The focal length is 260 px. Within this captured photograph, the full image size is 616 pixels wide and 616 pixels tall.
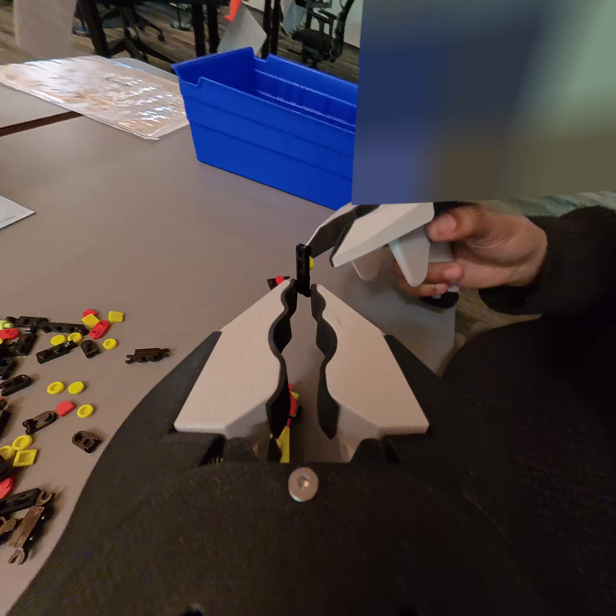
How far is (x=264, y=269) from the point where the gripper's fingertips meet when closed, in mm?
134

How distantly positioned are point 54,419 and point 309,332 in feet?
0.602

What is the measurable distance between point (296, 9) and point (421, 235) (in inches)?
197.44

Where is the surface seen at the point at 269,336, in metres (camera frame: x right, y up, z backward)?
(-0.014, -0.010, -0.093)

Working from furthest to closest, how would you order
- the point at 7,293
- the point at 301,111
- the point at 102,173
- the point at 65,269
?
the point at 301,111 > the point at 102,173 > the point at 65,269 > the point at 7,293

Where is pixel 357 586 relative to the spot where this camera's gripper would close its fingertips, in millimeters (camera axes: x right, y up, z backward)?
(7, -56, 114)

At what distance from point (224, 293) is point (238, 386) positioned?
186 mm

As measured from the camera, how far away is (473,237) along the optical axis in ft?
0.587

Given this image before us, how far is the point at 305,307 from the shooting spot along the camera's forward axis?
0.257 m

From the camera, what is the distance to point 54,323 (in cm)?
18.9

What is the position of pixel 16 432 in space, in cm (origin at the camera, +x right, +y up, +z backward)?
(-17.4, -7.4, -15.5)

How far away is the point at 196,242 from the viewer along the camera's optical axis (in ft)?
0.910

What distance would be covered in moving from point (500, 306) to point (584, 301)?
5.7cm

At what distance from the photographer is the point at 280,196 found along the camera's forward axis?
0.364 m

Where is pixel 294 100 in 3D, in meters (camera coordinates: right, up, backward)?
(-0.023, 0.357, -0.445)

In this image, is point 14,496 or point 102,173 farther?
point 102,173

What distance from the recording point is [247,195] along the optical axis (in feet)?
1.145

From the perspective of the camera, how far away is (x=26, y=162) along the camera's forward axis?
296 millimetres

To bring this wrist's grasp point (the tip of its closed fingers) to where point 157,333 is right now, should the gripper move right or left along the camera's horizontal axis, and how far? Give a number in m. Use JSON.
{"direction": "left", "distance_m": 0.122}

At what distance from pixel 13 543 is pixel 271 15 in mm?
4662

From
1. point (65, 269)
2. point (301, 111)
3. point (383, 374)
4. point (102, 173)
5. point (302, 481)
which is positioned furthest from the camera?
point (301, 111)

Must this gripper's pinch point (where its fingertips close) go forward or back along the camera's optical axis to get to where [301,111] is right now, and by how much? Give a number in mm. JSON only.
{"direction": "forward", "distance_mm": 298}

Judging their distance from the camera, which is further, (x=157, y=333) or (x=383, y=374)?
(x=157, y=333)

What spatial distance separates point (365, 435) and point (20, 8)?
281.2 centimetres

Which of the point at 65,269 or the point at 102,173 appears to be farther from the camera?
the point at 102,173

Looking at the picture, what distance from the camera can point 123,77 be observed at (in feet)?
1.593

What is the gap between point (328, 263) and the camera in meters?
0.301
